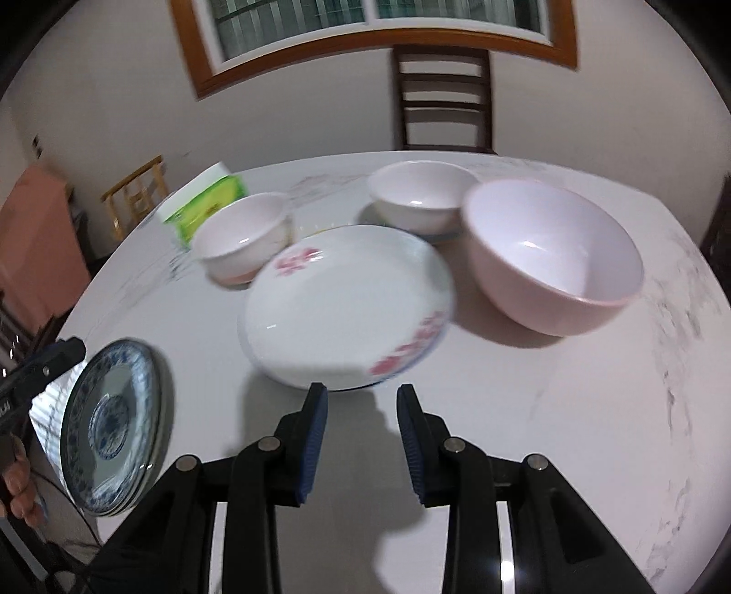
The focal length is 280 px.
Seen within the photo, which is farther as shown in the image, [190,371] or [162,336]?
[162,336]

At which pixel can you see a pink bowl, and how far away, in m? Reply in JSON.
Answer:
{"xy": [548, 261], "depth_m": 0.225}

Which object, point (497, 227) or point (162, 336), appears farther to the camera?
point (162, 336)

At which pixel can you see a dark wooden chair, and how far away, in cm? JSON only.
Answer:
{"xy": [443, 101], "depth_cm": 74.0}

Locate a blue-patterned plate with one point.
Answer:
[110,425]

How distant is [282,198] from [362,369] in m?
0.197

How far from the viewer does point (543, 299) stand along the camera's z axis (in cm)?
13.4

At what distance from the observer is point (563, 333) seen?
0.153m

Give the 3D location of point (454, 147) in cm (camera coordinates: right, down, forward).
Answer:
(35.1, -63.6, 87.3)

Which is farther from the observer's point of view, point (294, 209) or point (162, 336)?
point (294, 209)

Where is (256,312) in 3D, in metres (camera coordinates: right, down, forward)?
(-0.088, -0.004, 0.226)

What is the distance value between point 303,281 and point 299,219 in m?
0.136

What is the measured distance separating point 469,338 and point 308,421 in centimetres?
15.7

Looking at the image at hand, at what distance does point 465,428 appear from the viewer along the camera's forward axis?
0.543ft

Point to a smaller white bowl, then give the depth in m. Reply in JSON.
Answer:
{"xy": [421, 197], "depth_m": 0.303}

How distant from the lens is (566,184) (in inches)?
13.68

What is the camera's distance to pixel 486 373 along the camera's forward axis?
18.6 centimetres

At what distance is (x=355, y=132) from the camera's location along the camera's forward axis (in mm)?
918

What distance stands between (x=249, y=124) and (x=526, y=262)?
118.6 centimetres

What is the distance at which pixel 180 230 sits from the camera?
1.109 ft

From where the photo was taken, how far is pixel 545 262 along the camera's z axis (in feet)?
0.743
